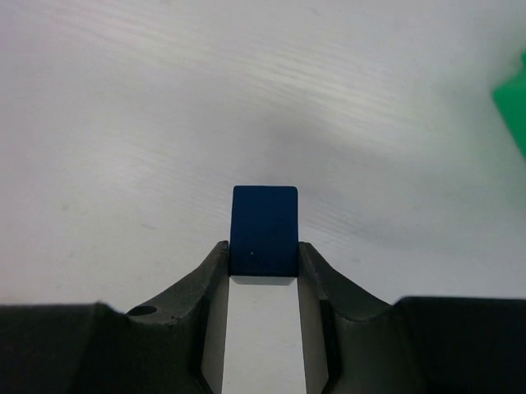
**Across, is the blue block bigger than 1 centimeter? Yes or no?**
Yes

**Report the depth value at the blue block. (Unit: cm)**
About 14.1 centimeters

